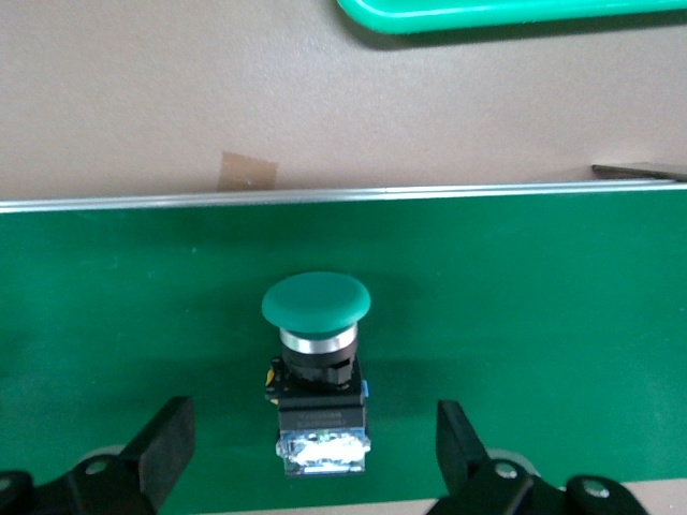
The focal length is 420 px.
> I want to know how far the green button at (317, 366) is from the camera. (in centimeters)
~14.5 centimetres
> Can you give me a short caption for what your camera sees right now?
A push-button switch lies on a green surface between two black gripper fingers.
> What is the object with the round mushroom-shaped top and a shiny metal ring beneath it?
It is a push-button switch.
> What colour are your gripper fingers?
Black
